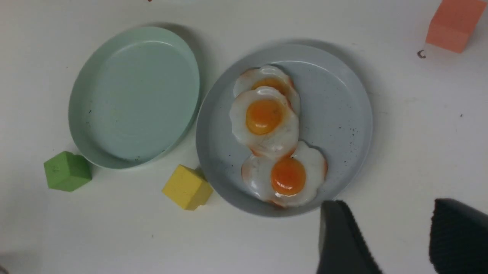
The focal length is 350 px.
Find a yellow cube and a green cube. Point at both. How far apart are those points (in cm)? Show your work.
Yellow cube: pixel (187, 186), depth ≈ 35.4 cm
Green cube: pixel (66, 171), depth ≈ 40.9 cm
Offset across the image ≈ 15.2 cm
Depth offset = 40.9 − 35.4 = 5.5 cm
Total distance = √(offset across the image² + depth offset²) = √(15.2² + 5.5²) = 16.2 cm
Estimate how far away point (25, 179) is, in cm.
47.3
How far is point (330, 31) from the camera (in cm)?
38.8
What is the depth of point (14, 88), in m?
0.526
